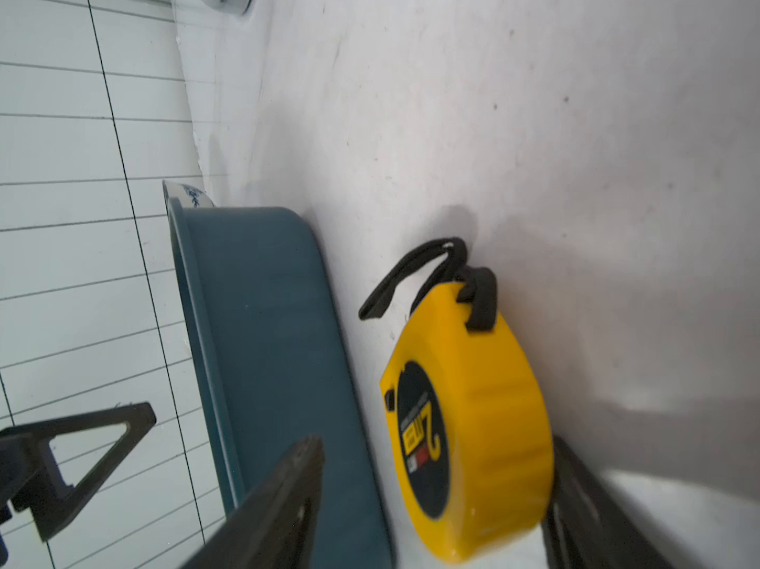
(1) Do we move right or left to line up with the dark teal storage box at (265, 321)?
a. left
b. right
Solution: a.
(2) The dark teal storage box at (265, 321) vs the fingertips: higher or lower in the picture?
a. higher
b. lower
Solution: a.
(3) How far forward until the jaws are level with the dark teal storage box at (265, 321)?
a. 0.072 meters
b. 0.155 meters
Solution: a.
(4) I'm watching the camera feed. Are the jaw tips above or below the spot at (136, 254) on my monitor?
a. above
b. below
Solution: b.
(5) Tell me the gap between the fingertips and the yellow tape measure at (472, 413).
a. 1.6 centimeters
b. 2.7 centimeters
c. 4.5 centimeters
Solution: b.
